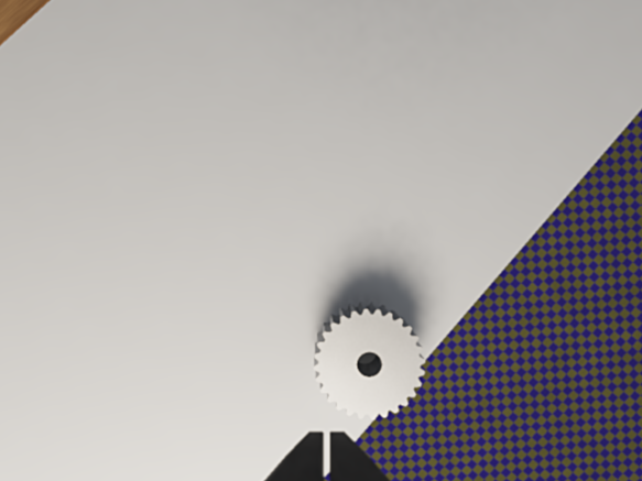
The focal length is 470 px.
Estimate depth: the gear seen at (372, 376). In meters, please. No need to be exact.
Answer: about 0.21 m
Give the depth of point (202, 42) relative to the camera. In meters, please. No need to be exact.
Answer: about 0.23 m
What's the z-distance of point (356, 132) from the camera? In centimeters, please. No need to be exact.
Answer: about 23 cm
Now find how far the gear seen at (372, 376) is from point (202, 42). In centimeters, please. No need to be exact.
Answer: about 18 cm
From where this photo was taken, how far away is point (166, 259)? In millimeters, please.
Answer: about 232 mm
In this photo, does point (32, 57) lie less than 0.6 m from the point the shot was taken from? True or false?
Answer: true
